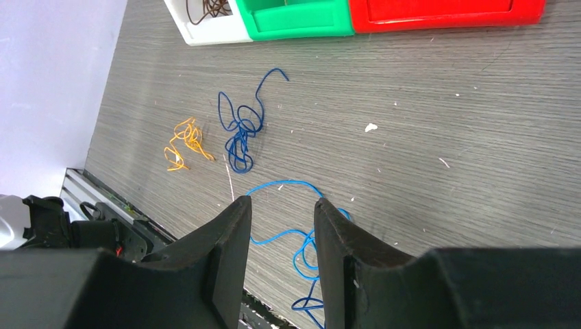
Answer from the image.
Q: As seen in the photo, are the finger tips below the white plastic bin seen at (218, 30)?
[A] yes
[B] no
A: [A]
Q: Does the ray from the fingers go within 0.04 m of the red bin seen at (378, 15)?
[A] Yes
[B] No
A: [B]
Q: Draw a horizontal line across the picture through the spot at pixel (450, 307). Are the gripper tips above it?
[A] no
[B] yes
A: [B]
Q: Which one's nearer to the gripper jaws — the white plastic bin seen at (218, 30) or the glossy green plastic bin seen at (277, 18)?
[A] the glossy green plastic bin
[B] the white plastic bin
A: [A]
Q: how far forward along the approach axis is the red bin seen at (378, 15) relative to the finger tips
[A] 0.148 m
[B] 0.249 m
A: [A]
